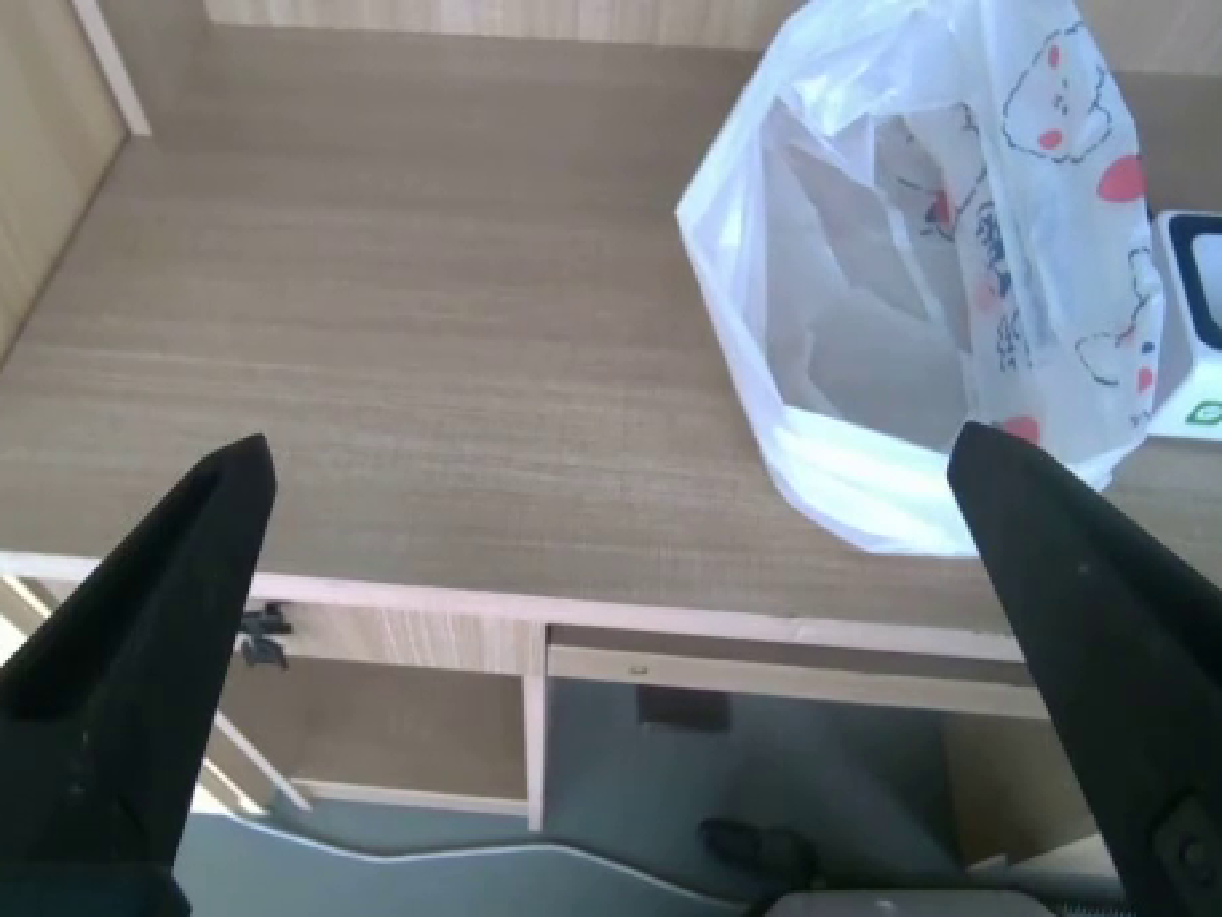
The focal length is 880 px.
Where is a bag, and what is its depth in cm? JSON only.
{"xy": [929, 241], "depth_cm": 53.1}
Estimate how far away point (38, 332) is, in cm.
49.1
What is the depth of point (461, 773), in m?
0.947
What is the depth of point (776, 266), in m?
0.494
